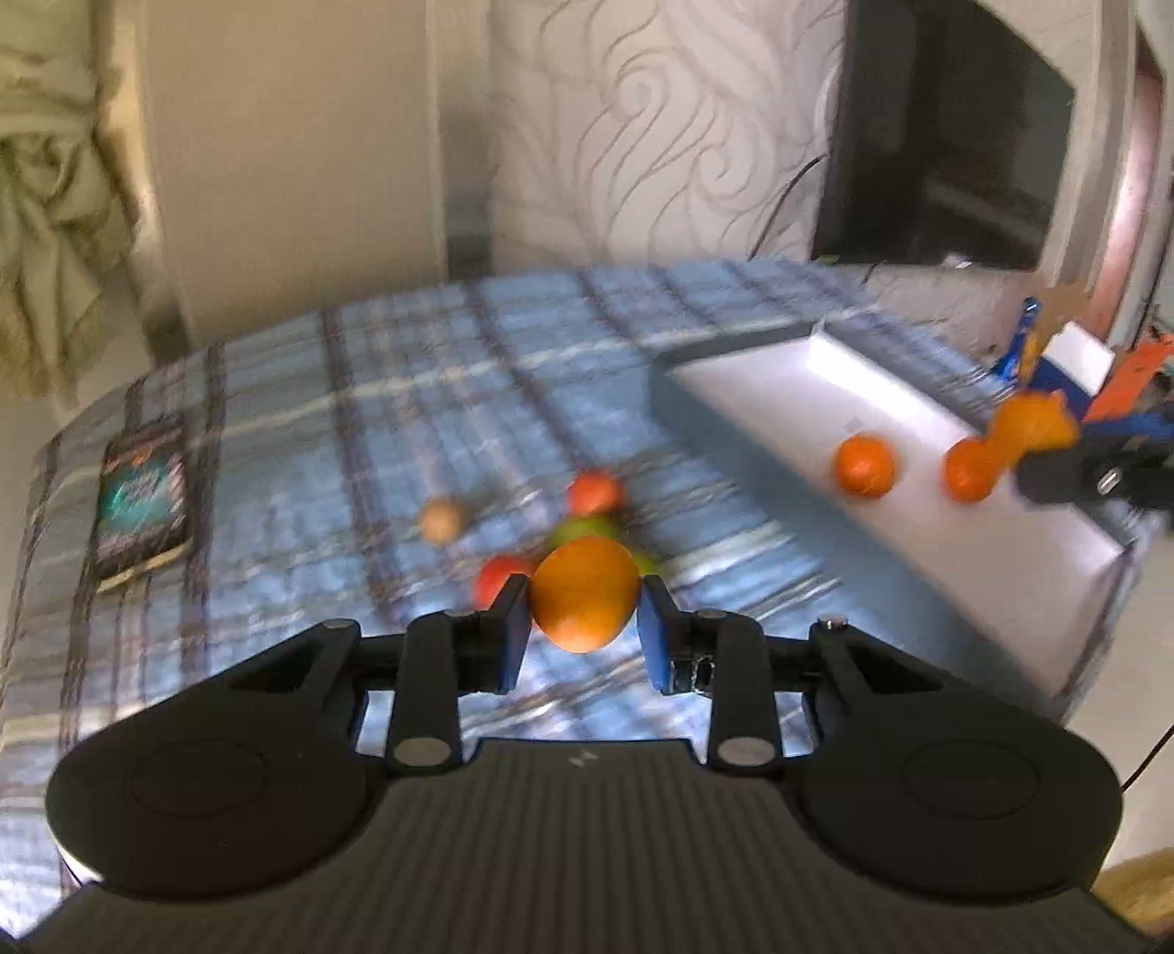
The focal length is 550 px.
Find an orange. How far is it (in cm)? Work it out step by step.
Position in the image: (585, 591)
Edges: (545, 633), (626, 551)
Apparent size = sqrt((626 - 545)^2 + (633 - 551)^2) = 115 px
Actual size ≈ 3.1 cm
Depth = focal length * actual size / apparent size = 550 * 3.1 / 115 = 14.8 cm
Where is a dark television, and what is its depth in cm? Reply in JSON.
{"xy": [952, 117], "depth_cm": 63.2}
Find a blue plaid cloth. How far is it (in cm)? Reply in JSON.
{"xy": [323, 425], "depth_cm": 34.8}
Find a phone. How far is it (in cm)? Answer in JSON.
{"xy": [140, 525], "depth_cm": 25.5}
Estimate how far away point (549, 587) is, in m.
0.14
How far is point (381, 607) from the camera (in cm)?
24.0
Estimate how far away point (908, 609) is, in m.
0.21
